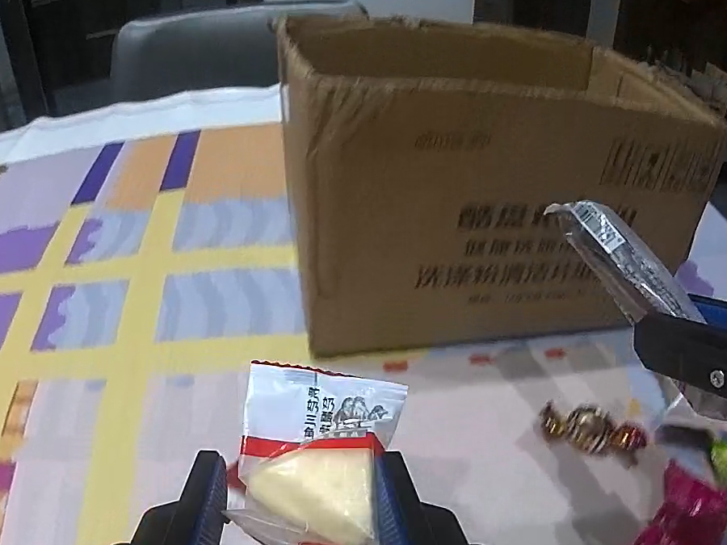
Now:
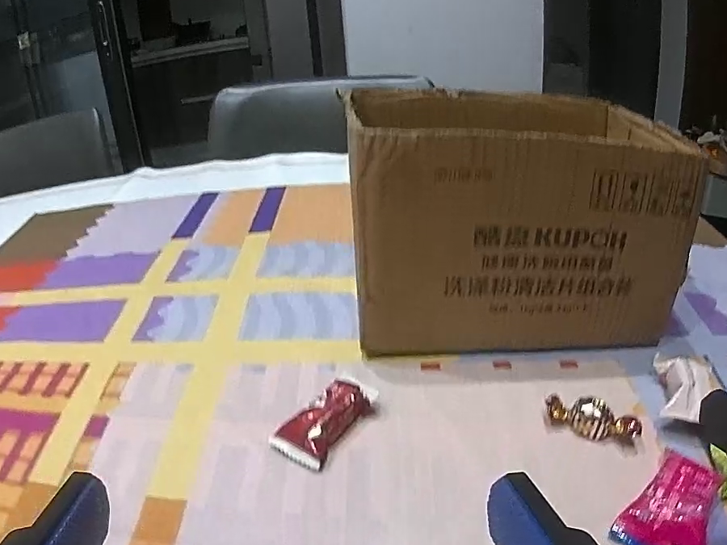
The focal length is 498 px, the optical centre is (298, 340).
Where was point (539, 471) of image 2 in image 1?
[535, 497]
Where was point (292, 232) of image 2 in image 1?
[210, 189]
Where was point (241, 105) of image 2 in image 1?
[147, 38]
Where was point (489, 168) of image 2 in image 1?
[487, 132]
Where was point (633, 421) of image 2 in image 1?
[636, 432]
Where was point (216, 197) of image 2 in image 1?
[120, 148]
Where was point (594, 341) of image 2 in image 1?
[582, 326]
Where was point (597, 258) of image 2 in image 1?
hidden
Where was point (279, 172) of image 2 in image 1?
[192, 112]
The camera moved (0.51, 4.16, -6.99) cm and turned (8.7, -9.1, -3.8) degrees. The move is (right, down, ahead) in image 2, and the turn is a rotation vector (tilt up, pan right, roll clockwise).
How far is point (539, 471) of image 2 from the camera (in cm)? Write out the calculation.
In image 1: (535, 497)
Lens distortion: too large to triangulate
Depth ~ 24.4 cm
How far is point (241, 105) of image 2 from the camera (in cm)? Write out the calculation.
In image 1: (147, 38)
Lens distortion: too large to triangulate
Depth ~ 72.6 cm
